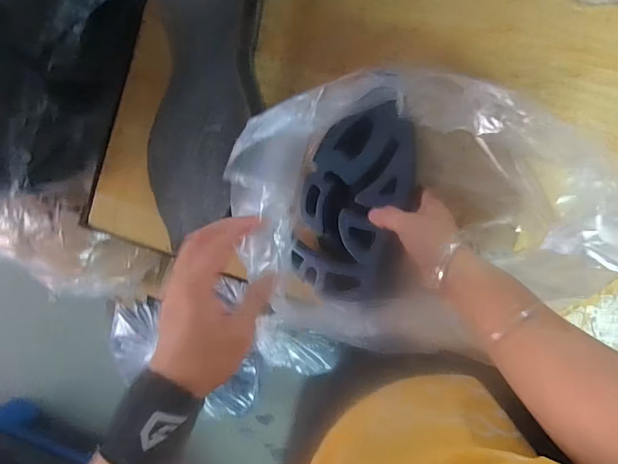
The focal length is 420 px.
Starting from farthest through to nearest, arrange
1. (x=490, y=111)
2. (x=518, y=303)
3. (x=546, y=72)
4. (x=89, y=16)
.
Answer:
1. (x=89, y=16)
2. (x=546, y=72)
3. (x=490, y=111)
4. (x=518, y=303)

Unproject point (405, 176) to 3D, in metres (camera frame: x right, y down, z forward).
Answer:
(0.096, -0.054, 0.418)

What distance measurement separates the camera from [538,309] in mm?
288

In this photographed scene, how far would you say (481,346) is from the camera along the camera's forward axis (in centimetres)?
30.5

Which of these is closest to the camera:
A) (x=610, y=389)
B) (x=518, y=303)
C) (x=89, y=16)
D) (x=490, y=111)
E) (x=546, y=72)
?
(x=610, y=389)

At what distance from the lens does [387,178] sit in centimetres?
42.6

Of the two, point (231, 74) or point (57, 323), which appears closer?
point (231, 74)

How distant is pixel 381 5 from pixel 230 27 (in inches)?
6.58

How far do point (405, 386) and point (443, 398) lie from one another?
4.0cm

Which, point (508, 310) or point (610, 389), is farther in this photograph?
point (508, 310)

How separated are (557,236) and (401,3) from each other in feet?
1.075

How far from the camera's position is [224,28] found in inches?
17.97

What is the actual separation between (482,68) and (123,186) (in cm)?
44.7

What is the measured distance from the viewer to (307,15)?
1.609 ft

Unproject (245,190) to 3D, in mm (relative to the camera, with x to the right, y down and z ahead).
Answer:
(-52, -34, 358)

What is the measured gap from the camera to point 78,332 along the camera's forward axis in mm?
1712

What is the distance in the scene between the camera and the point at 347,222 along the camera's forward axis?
1.425ft

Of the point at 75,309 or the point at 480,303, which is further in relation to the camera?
the point at 75,309

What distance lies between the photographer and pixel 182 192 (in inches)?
18.13

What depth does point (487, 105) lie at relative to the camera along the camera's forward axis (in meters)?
0.356

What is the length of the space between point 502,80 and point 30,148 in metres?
0.538

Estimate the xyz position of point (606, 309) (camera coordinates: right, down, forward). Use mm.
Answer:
(323, 84, 445)

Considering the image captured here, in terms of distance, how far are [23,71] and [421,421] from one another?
1.704ft
